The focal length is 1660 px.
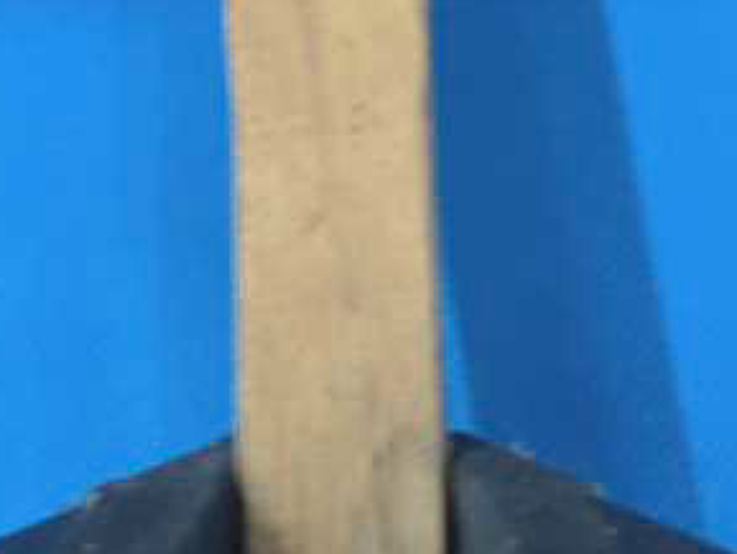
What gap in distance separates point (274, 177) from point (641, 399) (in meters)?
0.064

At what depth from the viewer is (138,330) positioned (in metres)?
0.179

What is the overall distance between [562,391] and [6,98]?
71mm

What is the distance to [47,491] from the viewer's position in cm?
17.4

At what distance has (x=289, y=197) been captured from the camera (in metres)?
0.138

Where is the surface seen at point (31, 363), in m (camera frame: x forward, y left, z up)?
(0.179, 0.036, -0.009)

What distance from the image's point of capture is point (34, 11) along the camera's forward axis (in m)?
0.193

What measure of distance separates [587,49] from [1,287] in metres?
0.073

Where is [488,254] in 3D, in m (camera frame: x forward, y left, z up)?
(0.188, -0.014, 0.003)

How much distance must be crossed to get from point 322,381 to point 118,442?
1.92 inches

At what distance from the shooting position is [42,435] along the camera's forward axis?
177 mm

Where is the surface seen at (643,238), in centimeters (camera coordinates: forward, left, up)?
(19.0, -3.1, 0.4)

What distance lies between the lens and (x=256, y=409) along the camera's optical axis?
13.2cm

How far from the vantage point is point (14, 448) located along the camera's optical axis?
177 mm

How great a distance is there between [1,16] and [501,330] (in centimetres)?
6.8

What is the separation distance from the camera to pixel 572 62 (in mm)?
196

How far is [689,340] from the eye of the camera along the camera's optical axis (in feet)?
0.615
